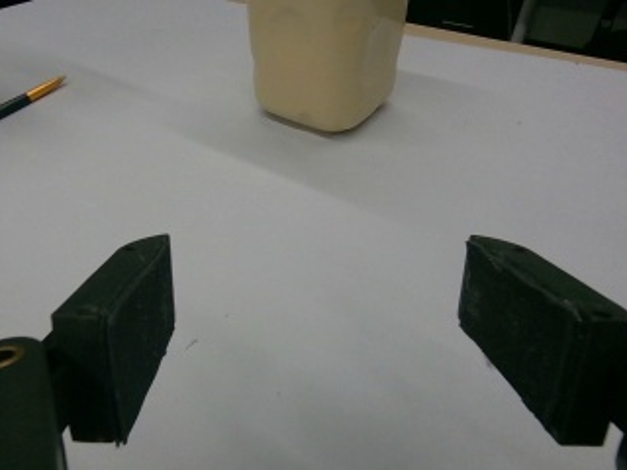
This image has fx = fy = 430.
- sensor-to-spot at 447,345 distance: 17.3 cm
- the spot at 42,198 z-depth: 23.5 cm
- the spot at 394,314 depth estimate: 18.4 cm
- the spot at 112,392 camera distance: 6.5 cm
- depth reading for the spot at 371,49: 25.5 cm
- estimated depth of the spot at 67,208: 22.9 cm
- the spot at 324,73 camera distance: 25.3 cm
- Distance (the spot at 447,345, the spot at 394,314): 2.4 cm
